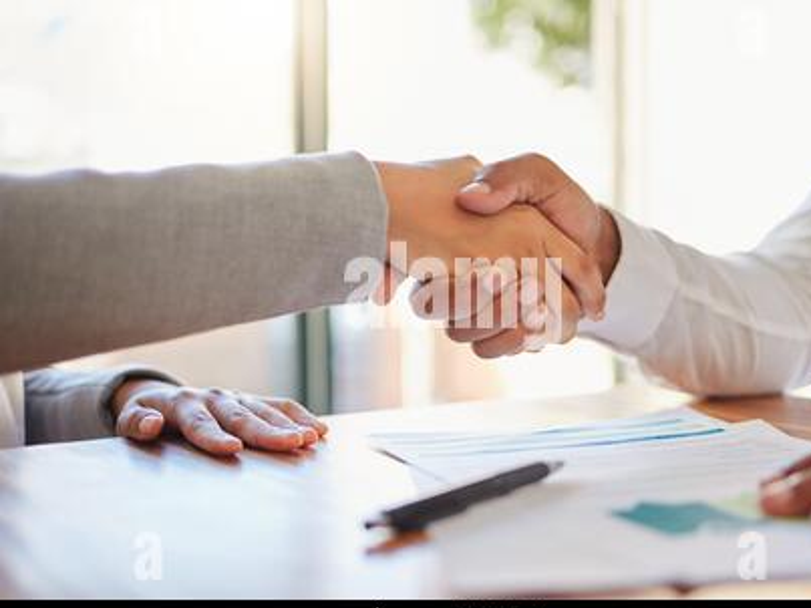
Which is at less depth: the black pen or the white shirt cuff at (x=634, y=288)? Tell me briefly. The black pen is closer to the camera.
